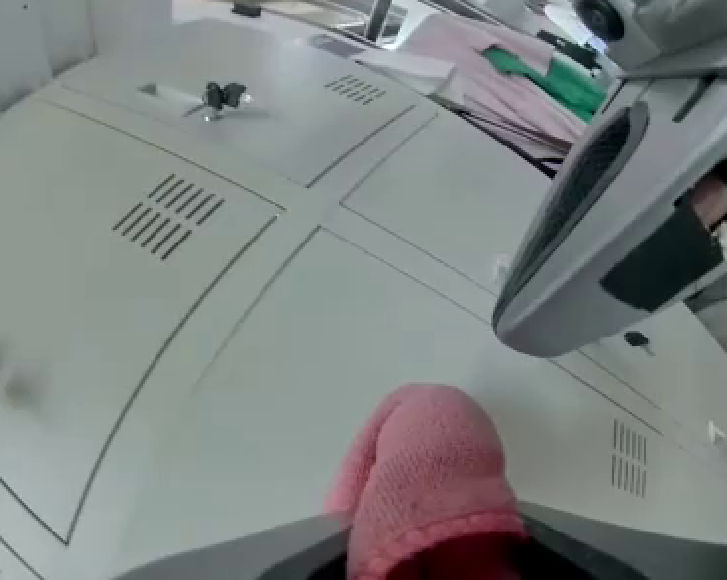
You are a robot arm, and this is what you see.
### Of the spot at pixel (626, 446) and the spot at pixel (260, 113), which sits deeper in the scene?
the spot at pixel (260, 113)

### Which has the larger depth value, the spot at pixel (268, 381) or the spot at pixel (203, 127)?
the spot at pixel (203, 127)

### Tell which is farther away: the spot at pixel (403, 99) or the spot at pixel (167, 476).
the spot at pixel (403, 99)

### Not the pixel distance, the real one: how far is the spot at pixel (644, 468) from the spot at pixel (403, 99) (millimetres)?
533mm

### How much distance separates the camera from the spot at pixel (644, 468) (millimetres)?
174mm

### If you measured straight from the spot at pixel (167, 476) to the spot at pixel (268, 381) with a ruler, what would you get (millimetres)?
75mm

